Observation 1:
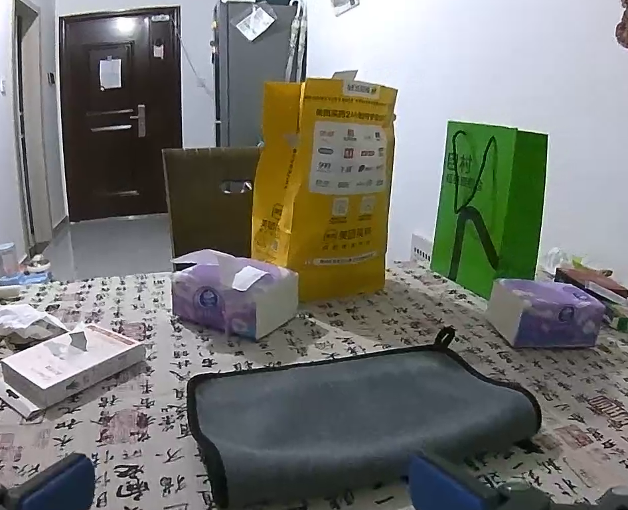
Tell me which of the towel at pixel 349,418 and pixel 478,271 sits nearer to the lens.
the towel at pixel 349,418
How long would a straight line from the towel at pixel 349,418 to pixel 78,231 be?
4337 mm
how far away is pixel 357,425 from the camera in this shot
383 mm
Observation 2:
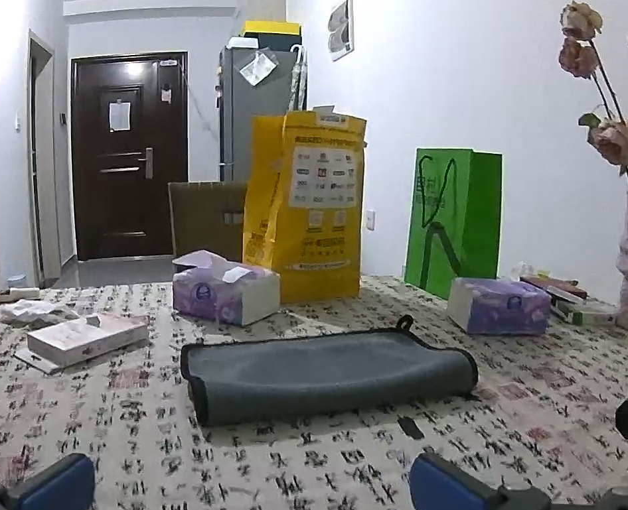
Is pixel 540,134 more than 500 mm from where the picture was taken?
yes
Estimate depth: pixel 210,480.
329 mm
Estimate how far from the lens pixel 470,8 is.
1392 mm
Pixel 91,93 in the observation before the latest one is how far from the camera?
4253 mm
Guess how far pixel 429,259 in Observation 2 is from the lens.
917 mm
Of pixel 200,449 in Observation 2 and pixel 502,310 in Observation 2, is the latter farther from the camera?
yes
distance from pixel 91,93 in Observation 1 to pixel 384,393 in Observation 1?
4698 mm
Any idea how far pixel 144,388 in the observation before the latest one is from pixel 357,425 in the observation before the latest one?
214 mm
